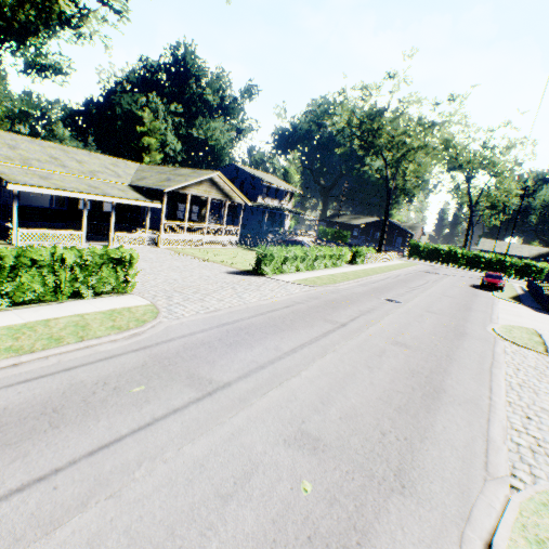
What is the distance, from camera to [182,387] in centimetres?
755

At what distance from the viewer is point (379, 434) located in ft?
23.5

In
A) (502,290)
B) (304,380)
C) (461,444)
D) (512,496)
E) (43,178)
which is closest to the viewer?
(512,496)

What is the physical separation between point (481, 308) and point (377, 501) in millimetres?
22672

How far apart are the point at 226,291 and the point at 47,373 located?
32.1 ft

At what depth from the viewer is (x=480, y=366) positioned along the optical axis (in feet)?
40.9

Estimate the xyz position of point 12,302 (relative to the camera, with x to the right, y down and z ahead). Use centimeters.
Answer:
(-789, 85, 992)

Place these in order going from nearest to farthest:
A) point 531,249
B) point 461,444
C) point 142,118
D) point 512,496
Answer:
point 512,496 → point 461,444 → point 142,118 → point 531,249

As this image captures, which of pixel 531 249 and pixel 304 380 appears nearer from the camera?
pixel 304 380

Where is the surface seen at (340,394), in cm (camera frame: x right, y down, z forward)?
(159, 295, 854)

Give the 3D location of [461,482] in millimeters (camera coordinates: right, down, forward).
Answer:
(3256, 3644, 6206)

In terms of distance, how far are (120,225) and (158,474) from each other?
27.7 m

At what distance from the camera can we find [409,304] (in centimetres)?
2132

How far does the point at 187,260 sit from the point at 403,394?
690 inches

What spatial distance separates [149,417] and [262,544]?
3045 mm

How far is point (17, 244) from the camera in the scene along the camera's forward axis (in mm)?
18762

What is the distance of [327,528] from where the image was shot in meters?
4.73

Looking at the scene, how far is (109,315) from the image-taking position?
10663 mm

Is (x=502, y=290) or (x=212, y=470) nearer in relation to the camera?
(x=212, y=470)

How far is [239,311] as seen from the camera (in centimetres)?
1385

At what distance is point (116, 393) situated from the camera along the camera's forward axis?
22.4ft

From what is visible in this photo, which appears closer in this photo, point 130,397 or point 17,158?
point 130,397

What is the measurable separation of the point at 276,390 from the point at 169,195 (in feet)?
89.0
